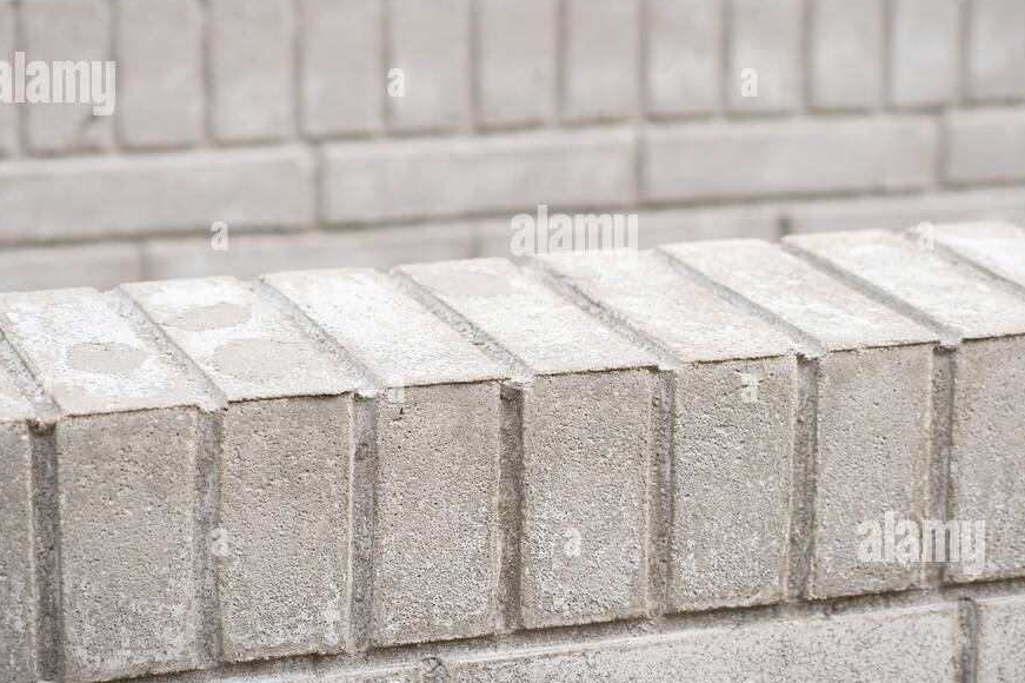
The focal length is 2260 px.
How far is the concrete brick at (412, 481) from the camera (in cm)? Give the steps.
Edge pixels: (367, 270), (474, 637)
Physical span ≈ 29.3 cm
Span in pixels = √((474 - 367)² + (637 - 270)²) = 382 px
Distance from the camera = focal length × physical span / span in pixels = 2260 × 29.3 / 382 = 173.3 cm
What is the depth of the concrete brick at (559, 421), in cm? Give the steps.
Edge pixels: (506, 259), (630, 617)
Physical span ≈ 29.6 cm
Span in pixels = √((630 - 506)² + (617 - 259)²) = 379 px
Distance from the camera = focal length × physical span / span in pixels = 2260 × 29.6 / 379 = 176.5 cm
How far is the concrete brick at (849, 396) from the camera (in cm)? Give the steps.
Edge pixels: (761, 239), (905, 589)
Physical span ≈ 30.8 cm
Span in pixels = √((905 - 761)² + (589 - 239)²) = 378 px
Distance from the camera = focal length × physical span / span in pixels = 2260 × 30.8 / 378 = 184.1 cm
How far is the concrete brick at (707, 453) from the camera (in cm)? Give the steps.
Edge pixels: (634, 249), (772, 602)
Physical span ≈ 30.3 cm
Span in pixels = √((772 - 634)² + (602 - 249)²) = 379 px
Distance from the camera = focal length × physical span / span in pixels = 2260 × 30.3 / 379 = 180.7 cm
